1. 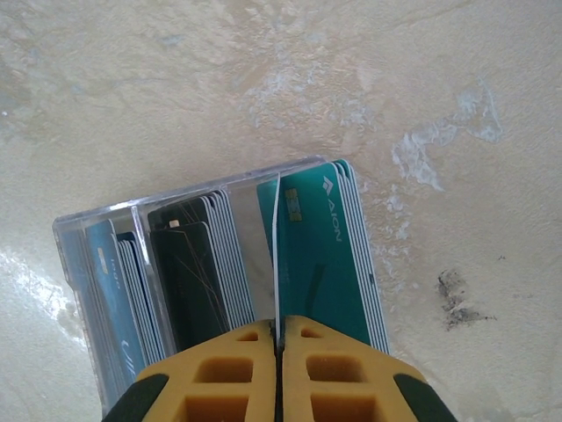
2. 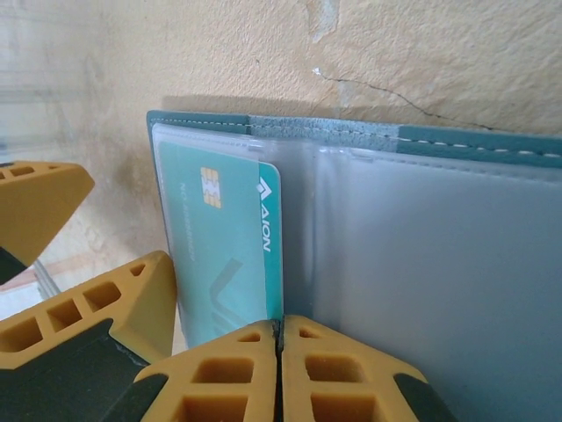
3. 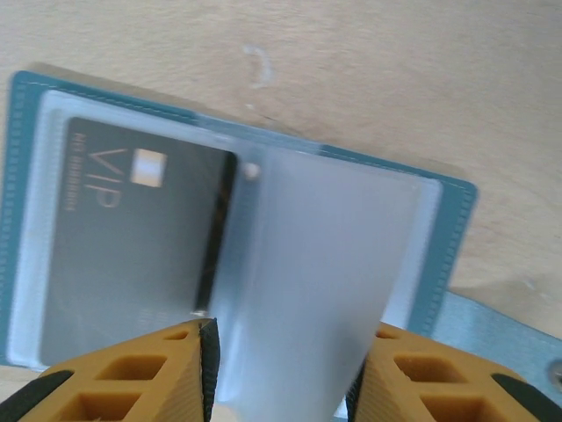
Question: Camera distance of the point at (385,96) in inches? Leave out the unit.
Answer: 4.8

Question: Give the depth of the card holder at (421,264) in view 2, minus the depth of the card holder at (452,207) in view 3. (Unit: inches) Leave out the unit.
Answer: -2.3

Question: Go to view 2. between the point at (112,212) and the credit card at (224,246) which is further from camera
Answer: point at (112,212)

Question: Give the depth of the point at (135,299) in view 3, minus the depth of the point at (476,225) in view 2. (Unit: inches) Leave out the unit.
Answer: 2.4

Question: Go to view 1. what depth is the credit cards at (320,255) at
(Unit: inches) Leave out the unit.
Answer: 4.2

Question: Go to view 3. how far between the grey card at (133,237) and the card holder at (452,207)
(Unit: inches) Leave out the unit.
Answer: 4.5

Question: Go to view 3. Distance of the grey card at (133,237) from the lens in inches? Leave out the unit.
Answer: 4.6

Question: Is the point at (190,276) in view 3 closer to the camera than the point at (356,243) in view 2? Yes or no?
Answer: no

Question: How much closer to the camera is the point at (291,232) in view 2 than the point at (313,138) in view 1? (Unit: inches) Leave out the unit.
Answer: 3.2

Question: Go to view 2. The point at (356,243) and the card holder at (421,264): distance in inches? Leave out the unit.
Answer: 0.6

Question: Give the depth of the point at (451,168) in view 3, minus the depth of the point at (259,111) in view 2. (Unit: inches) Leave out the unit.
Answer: 1.2

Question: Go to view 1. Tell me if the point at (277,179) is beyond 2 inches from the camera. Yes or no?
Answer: yes

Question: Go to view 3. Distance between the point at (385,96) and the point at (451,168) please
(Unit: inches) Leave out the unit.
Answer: 1.4

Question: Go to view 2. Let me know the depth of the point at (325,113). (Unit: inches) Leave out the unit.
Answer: 3.2

